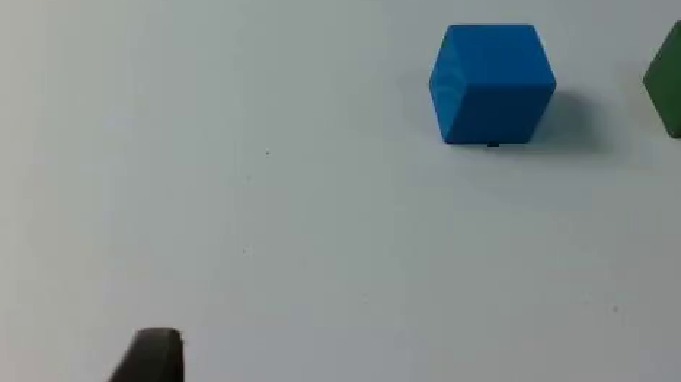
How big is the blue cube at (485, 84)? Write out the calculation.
Physical span ≈ 7.4 cm
Opposite edges: (429, 84), (555, 84)
Span in pixels = 555 - 429 = 126 px
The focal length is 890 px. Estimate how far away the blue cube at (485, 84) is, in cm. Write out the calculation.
Depth = focal length × physical span / span in pixels = 890 × 7.4 / 126 = 52.3 cm
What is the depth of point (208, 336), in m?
0.435
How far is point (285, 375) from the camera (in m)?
0.423
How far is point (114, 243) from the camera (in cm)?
46.7
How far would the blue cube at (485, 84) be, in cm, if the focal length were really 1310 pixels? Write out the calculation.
Depth = focal length × physical span / span in pixels = 1310 × 7.4 / 126 = 76.9 cm
